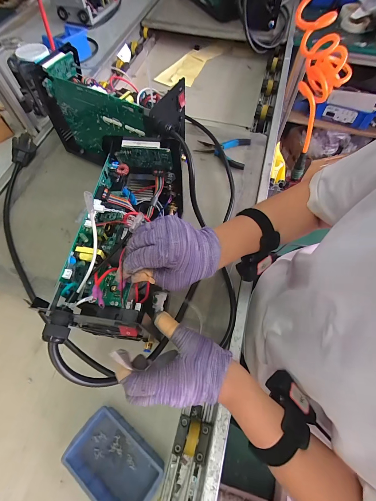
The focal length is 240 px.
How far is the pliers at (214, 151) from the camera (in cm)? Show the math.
Edges: (195, 151), (244, 164)
Actual size across the view ≈ 13.1 cm
Size in the image = √((244 − 195)² + (164 − 151)²) = 51 px
Depth = focal length × actual size / size in the image = 240 × 13.1 / 51 = 61.6 cm
